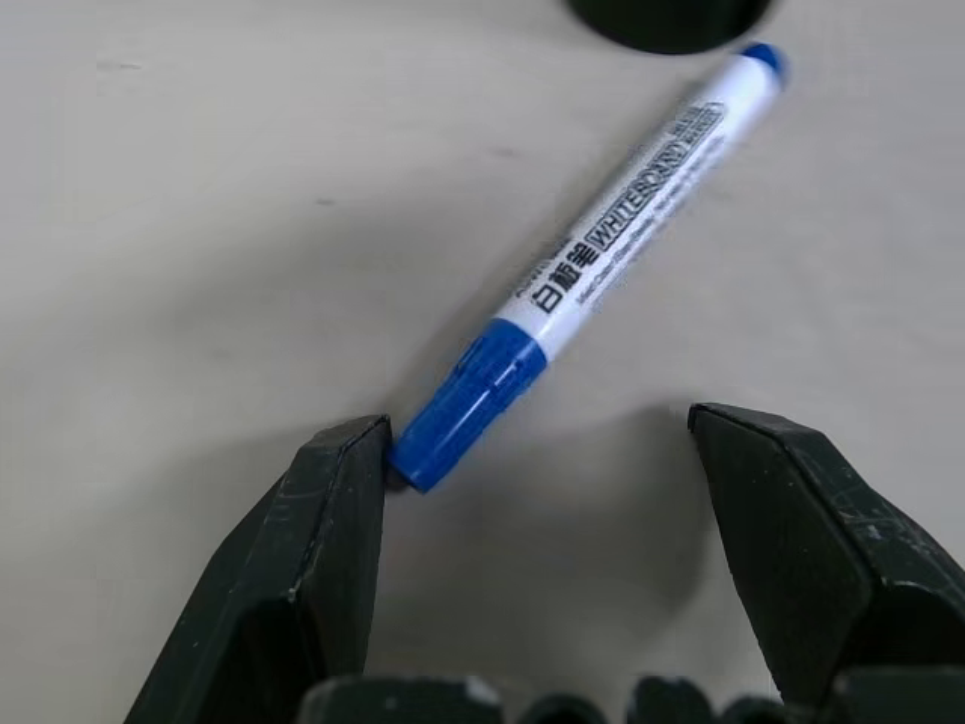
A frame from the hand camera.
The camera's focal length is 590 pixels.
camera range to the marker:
11.1 centimeters
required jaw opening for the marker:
1.3 centimeters
